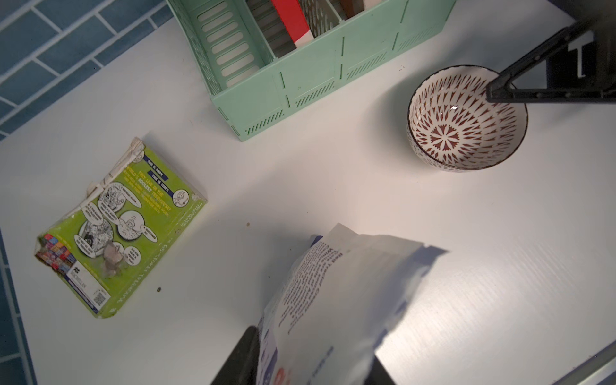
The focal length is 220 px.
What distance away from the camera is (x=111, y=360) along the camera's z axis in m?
0.287

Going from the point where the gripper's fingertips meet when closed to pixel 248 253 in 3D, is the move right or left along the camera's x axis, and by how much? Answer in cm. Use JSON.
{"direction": "left", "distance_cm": 7.1}

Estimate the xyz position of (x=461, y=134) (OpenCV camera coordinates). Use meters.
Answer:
(0.202, -0.085, 0.271)

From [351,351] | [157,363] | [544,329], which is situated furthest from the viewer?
[157,363]

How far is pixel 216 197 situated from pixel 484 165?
1.089ft

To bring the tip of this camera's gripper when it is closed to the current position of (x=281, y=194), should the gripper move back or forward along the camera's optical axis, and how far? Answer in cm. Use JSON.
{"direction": "forward", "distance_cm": 20.3}

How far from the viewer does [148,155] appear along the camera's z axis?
0.991ft

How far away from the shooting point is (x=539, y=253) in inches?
9.70

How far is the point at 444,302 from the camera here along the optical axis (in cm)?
25.0

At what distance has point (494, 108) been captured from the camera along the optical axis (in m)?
0.251

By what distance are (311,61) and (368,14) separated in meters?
0.071

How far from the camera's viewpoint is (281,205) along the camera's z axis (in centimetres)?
29.5

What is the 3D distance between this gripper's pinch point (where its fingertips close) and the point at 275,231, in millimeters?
199

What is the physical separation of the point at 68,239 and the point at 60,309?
109mm

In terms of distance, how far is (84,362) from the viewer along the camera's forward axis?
0.953 feet

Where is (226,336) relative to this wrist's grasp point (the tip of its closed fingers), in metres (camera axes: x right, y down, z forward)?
(-0.095, 0.104, 0.179)

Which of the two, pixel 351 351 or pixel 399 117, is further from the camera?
pixel 399 117

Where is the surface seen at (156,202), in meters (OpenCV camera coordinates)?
(-0.194, -0.004, 0.289)

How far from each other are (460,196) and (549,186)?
0.099 metres

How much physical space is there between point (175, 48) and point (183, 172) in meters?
0.216

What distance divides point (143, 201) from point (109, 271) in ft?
0.300

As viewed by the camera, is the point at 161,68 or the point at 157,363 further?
the point at 161,68

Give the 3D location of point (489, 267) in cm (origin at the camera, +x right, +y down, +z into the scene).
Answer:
(21.9, 6.7, 25.1)

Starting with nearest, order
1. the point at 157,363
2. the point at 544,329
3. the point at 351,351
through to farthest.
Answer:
the point at 351,351, the point at 544,329, the point at 157,363

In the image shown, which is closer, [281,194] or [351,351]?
[351,351]

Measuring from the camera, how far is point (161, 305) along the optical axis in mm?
292

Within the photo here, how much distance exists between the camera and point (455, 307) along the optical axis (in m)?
0.248
